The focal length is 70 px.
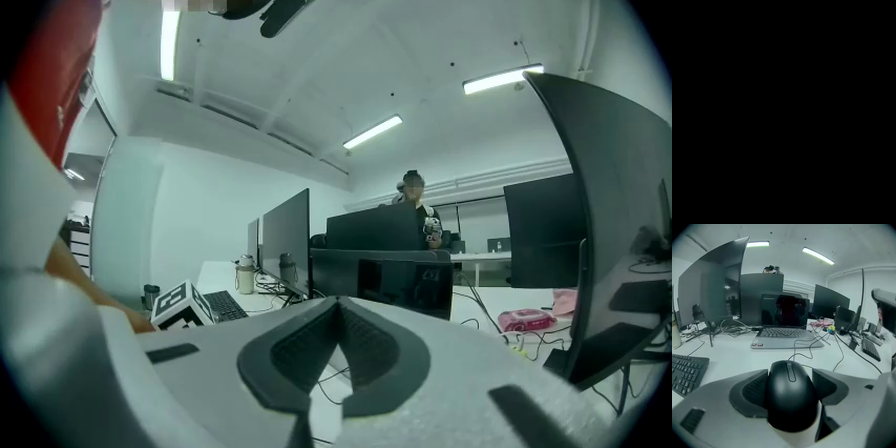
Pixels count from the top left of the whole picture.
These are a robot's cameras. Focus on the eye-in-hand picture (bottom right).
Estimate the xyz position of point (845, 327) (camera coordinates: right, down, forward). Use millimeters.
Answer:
(677, -102, 551)

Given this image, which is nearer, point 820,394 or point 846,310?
point 820,394

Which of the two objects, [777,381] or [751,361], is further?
[751,361]

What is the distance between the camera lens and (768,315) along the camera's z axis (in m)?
0.402

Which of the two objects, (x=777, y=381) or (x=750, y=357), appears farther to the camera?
(x=750, y=357)

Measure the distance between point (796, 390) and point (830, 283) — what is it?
415.0cm

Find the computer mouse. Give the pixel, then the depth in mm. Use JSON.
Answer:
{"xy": [791, 395], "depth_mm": 70}

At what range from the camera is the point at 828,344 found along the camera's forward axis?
293 mm

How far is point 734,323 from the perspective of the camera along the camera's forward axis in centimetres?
42.3

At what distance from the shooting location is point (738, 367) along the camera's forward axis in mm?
160

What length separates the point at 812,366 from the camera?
0.589 feet

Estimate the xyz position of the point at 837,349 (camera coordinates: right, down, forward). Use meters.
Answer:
(0.253, 0.065, 0.254)

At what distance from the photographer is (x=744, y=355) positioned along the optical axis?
203mm

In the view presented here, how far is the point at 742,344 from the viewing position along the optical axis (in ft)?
0.862

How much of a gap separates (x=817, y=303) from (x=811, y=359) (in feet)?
2.251

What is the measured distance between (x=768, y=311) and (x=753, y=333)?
162 millimetres

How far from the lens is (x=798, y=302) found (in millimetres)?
394

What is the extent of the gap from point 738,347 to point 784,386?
248mm
